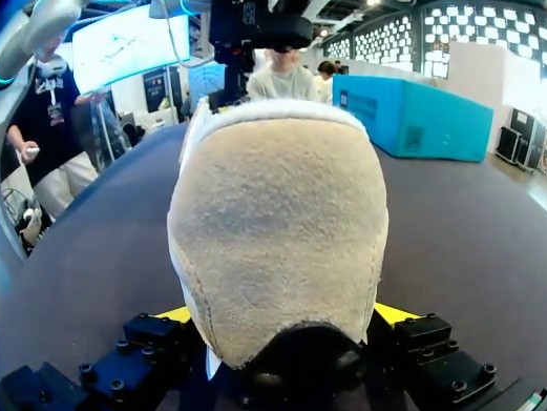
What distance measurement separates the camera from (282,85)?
1392 mm

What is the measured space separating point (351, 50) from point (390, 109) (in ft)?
21.836

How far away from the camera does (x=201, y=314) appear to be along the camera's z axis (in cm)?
6.0

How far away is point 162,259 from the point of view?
17.5cm

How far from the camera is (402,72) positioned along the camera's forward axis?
13.855 ft

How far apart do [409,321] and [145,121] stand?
4.976 meters

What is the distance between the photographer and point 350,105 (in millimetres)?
488

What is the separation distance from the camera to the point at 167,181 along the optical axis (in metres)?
0.317

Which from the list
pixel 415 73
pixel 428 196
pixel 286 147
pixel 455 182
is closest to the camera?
pixel 286 147

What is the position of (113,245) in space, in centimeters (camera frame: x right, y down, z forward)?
(-17.8, 3.9, 19.6)

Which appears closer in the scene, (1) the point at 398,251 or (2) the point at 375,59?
(1) the point at 398,251

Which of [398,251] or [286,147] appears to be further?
[398,251]

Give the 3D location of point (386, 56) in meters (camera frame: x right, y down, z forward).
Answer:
(2.931, -4.149, 4.401)

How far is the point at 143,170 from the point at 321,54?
669.9 centimetres

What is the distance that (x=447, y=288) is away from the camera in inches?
4.75

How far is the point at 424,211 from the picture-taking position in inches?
8.03

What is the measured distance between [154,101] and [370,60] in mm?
5636

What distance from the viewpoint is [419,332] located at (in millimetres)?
55

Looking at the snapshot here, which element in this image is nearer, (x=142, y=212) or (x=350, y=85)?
(x=142, y=212)

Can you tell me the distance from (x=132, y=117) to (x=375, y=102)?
159.60 inches

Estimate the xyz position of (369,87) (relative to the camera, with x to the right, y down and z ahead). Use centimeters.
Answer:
(18.9, -24.7, 37.8)

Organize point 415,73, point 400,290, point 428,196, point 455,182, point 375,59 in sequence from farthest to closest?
point 375,59
point 415,73
point 455,182
point 428,196
point 400,290

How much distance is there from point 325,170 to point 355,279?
3.3 cm
